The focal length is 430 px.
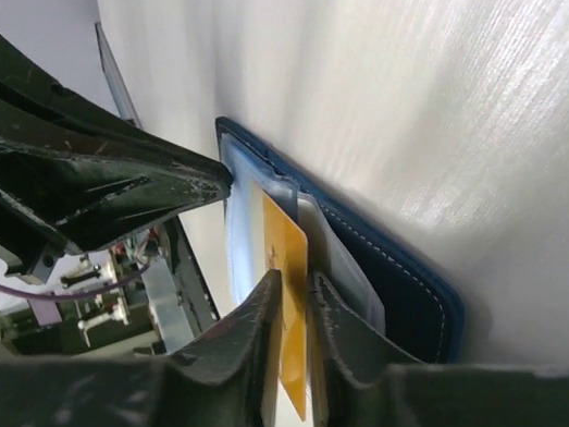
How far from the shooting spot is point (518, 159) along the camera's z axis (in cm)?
7.2

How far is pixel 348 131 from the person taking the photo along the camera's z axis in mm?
117

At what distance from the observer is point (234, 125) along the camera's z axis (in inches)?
7.72

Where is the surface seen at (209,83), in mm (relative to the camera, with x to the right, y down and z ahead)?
(-38, -66, 220)

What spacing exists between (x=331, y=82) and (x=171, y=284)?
47.2 cm

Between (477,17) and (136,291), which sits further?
(136,291)

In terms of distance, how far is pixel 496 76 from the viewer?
7.2 centimetres

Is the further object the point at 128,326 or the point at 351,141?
the point at 128,326

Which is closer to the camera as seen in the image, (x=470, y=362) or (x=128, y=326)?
(x=470, y=362)

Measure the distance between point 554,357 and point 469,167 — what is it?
3.9cm

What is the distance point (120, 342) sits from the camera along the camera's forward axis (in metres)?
3.400

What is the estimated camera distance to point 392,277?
0.366 feet

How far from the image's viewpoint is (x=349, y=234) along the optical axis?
0.126m

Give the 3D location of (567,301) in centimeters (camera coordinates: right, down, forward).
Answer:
(4.8, 1.5, 6.9)

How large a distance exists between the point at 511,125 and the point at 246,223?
0.447ft

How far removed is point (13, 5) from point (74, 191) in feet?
1.751

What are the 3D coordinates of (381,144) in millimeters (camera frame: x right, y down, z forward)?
(24, -17, 106)

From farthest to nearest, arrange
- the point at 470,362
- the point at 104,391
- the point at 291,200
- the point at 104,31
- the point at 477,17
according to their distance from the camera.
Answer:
1. the point at 104,31
2. the point at 291,200
3. the point at 470,362
4. the point at 477,17
5. the point at 104,391

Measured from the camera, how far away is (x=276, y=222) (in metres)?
0.157

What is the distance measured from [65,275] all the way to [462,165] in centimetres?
312.9

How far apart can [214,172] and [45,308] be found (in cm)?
388.5

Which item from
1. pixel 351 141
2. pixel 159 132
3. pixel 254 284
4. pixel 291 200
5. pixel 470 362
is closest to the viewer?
pixel 470 362

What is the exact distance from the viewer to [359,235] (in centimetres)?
12.2
